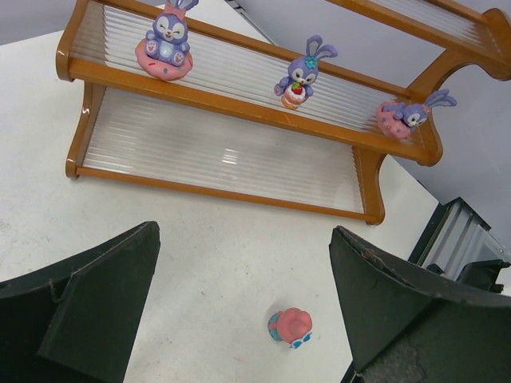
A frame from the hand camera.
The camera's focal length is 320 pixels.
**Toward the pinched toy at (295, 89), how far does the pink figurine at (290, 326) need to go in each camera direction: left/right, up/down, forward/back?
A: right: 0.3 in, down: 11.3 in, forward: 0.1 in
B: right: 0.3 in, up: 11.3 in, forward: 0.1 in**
B

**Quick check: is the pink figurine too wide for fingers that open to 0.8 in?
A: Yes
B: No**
A

